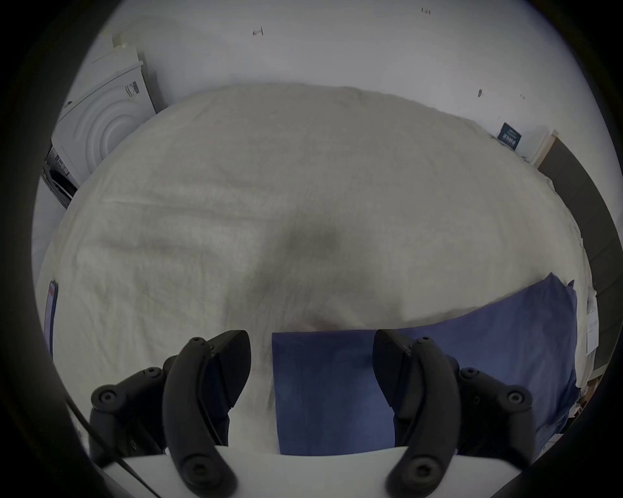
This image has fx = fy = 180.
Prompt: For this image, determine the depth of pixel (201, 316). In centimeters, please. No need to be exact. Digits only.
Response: 11

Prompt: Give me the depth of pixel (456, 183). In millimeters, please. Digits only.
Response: 178

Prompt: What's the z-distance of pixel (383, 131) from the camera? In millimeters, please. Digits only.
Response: 223

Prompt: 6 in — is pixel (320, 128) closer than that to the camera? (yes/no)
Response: no

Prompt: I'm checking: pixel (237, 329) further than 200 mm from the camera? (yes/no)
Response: no

